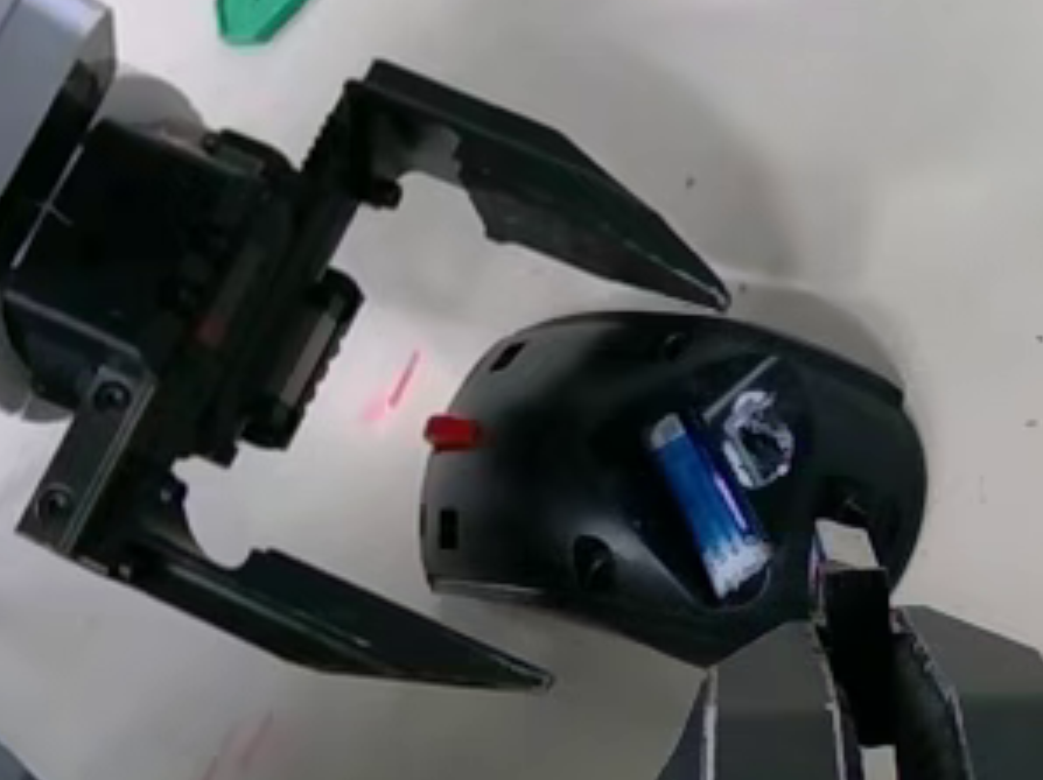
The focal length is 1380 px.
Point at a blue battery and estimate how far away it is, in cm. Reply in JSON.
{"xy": [733, 550], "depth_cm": 22.1}
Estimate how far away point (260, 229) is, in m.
0.219
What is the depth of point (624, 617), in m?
0.234
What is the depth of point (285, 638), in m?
0.214
